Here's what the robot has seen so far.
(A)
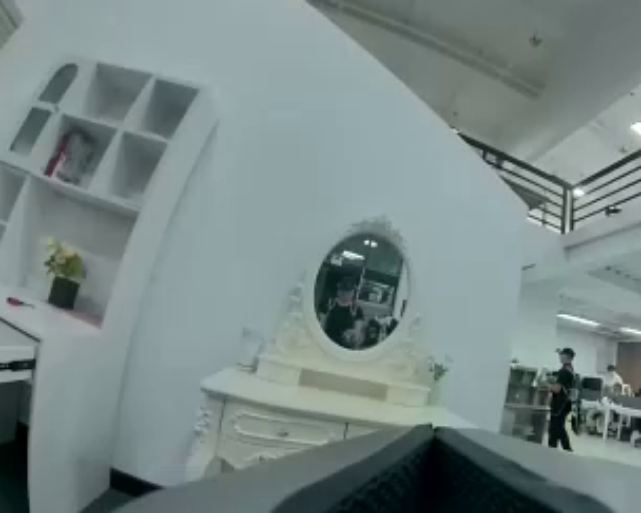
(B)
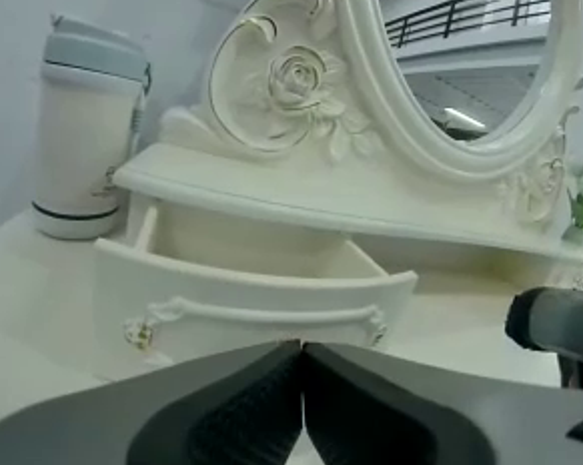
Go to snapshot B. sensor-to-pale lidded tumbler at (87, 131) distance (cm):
21
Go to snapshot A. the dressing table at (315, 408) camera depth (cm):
106
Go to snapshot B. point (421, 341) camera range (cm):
26
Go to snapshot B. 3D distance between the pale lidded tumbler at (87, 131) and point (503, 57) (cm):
433
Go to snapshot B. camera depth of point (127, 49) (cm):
20
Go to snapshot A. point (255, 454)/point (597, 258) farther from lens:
point (597, 258)
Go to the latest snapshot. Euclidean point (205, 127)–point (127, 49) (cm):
10
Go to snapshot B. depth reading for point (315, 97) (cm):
29
